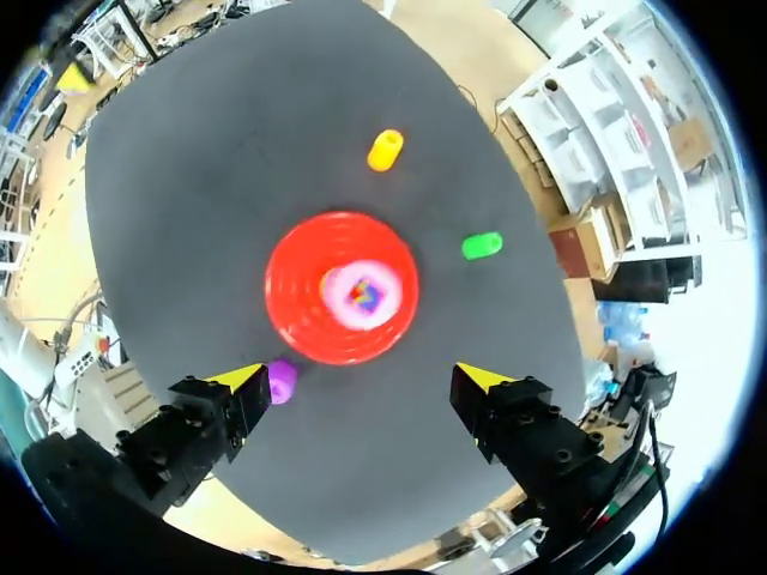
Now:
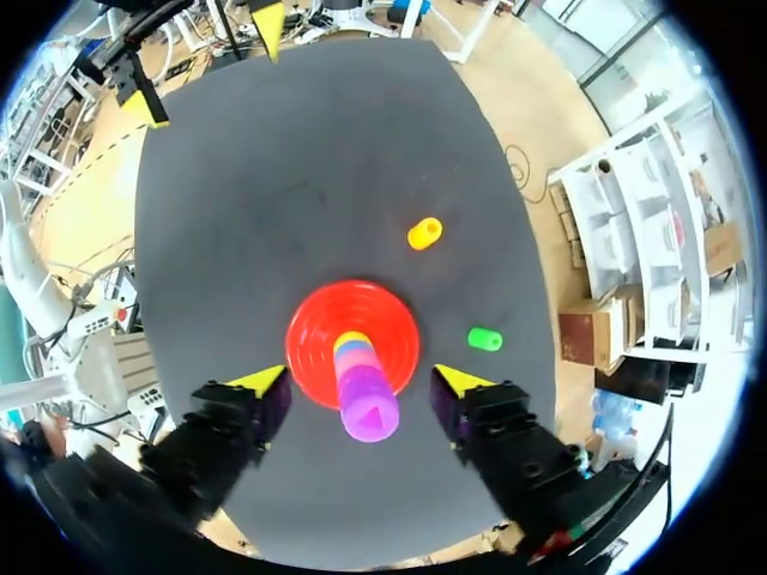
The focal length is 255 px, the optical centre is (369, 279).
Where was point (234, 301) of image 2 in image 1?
[202, 277]
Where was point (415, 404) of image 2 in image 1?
[427, 339]
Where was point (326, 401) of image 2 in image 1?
[329, 357]
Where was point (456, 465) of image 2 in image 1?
hidden
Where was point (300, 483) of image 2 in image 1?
[331, 466]
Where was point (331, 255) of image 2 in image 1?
[292, 196]
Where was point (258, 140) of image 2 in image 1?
[195, 115]
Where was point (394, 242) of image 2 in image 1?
[355, 169]
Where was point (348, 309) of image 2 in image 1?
[324, 245]
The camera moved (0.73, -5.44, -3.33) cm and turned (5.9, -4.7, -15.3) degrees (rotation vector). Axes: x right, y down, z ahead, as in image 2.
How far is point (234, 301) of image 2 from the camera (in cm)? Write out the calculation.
Same point in image 1: (202, 277)
Lens distortion: too large to triangulate
Depth by eye: about 31.0 cm
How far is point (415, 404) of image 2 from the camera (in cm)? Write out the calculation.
Same point in image 1: (427, 339)
Lens distortion: too large to triangulate
Depth by eye: about 32.5 cm
